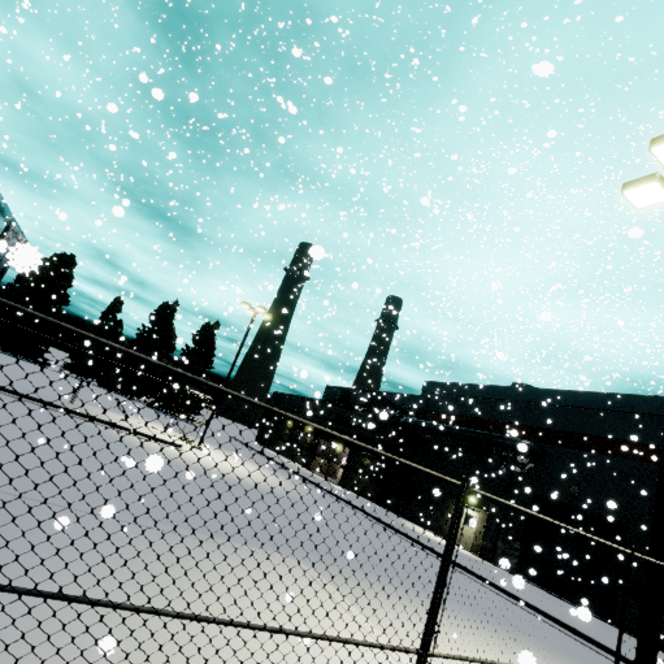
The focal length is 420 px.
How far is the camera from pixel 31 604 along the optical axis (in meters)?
4.66

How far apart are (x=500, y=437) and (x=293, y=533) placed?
17.6m

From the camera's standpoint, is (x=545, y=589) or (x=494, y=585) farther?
(x=545, y=589)

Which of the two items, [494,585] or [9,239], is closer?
[494,585]

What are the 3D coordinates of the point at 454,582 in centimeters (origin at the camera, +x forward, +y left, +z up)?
(1647, -464, -962)

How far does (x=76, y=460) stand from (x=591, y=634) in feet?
60.6

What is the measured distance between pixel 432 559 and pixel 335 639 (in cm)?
1858

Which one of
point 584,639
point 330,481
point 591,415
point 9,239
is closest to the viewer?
point 584,639

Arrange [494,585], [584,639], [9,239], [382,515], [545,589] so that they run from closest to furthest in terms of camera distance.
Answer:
[584,639] → [494,585] → [545,589] → [382,515] → [9,239]

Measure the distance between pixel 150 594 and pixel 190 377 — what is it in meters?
4.61

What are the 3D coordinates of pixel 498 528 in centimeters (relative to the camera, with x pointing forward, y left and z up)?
(2602, -1002, -1188)

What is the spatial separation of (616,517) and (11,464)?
25511 millimetres

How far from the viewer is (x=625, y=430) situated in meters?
22.8

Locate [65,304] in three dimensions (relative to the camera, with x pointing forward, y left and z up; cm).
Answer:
(5546, 3653, 378)

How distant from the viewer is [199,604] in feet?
20.4

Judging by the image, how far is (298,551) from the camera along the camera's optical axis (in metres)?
12.3

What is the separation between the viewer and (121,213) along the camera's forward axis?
6.12m

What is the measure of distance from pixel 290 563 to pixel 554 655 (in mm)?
8118

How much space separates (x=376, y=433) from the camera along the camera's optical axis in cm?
3891

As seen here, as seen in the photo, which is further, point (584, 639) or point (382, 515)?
point (382, 515)

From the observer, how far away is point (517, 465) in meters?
26.9

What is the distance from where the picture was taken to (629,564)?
609 centimetres

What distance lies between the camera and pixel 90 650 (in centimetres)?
432
